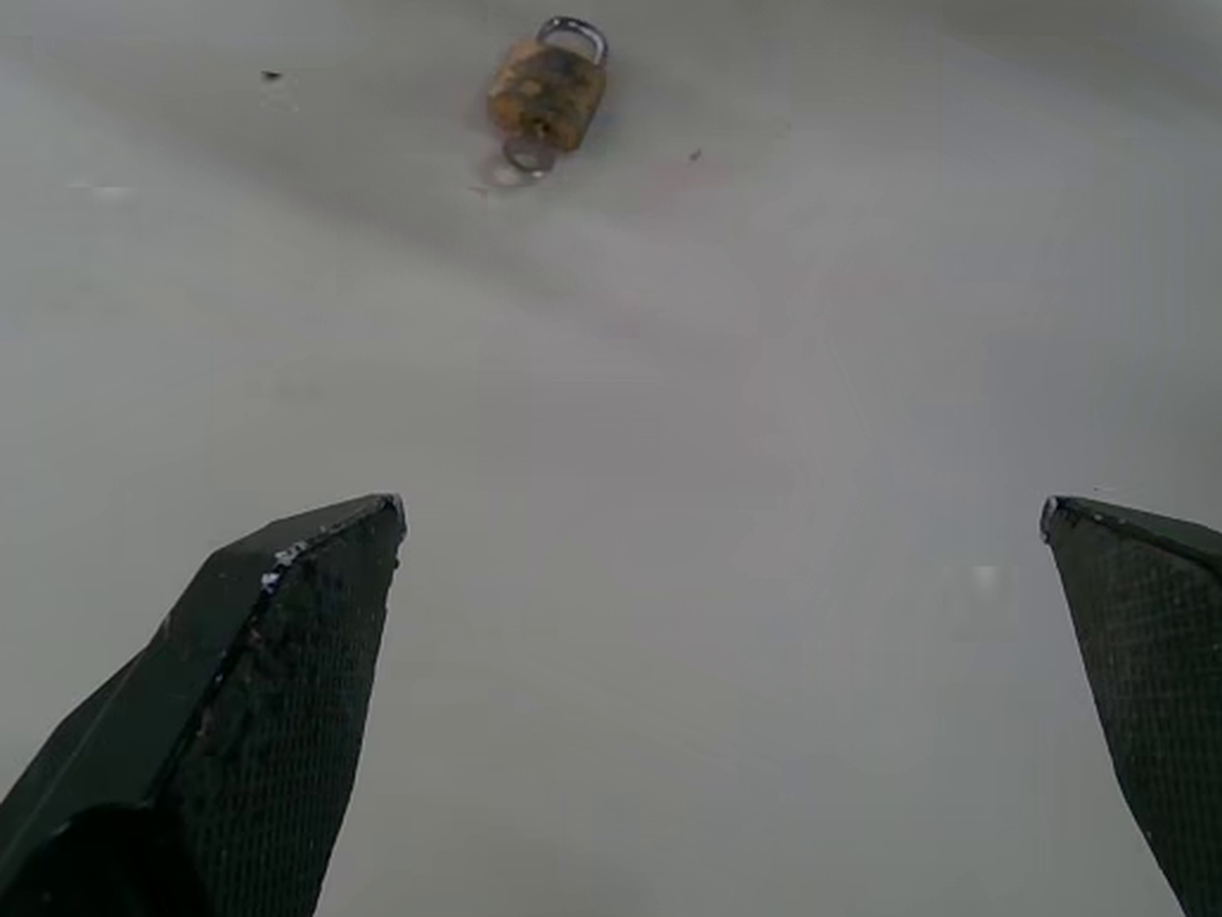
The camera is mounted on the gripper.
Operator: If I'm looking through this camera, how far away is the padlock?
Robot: That's 0.214 m.
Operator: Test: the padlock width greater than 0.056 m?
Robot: Nope.
